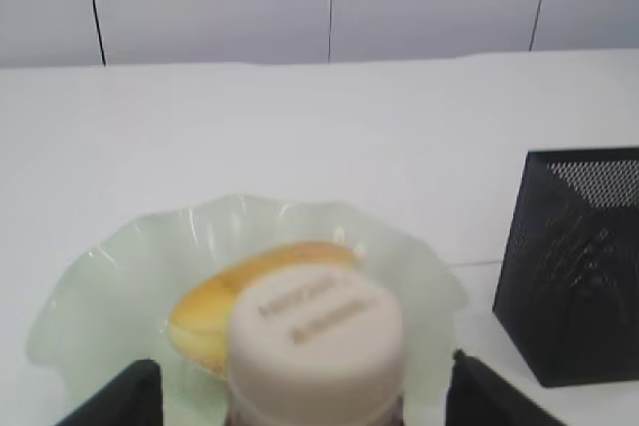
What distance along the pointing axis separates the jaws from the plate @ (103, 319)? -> About 16.4 cm.
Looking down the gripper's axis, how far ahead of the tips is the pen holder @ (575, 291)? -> About 15.6 cm.
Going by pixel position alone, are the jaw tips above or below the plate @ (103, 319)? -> Below.
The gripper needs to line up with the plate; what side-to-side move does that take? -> Left by 10.6 cm.
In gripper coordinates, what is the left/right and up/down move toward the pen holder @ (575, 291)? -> Right by 13.9 cm / down by 4.7 cm.
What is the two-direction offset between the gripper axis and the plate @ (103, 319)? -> Left by 10.6 cm / down by 6.9 cm.
